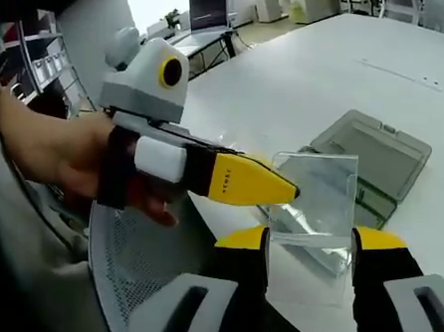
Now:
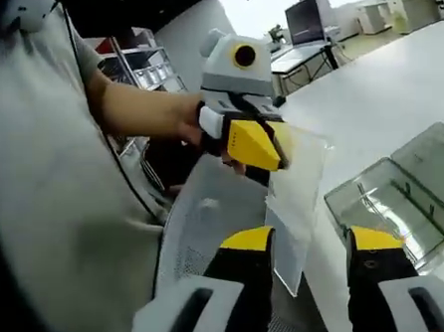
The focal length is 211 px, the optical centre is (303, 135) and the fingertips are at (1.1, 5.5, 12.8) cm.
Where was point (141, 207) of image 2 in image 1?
[60, 244]
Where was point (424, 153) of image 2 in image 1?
[341, 140]
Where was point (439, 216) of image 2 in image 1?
[371, 199]
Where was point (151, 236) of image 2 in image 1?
[78, 281]
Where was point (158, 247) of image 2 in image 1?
[92, 283]
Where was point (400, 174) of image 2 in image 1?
[322, 161]
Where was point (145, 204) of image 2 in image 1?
[62, 237]
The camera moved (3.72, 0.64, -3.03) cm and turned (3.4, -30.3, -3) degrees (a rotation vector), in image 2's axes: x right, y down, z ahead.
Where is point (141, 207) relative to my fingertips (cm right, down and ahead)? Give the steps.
Match in image 1: (60, 244)
Lens distortion: too large to triangulate
Depth by eye ≈ 20.7 cm
Right of the camera ≈ -21.7 cm
Down from the camera ≈ 9.6 cm
From the fingertips = (right, down, depth) − fingertips = (-21.7, 9.6, 20.7) − (1.1, 5.5, 12.8) = (-22.8, 4.1, 7.9) cm
Between the fingers? no
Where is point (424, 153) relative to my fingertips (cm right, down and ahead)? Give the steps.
Match in image 1: (341, 140)
Lens distortion: too large to triangulate
Depth by eye ≈ 29.4 cm
Right of the camera ≈ 19.2 cm
Down from the camera ≈ 2.8 cm
From the fingertips = (right, down, depth) − fingertips = (19.2, 2.8, 29.4) − (1.1, 5.5, 12.8) = (18.1, -2.7, 16.6) cm
Between the fingers? no
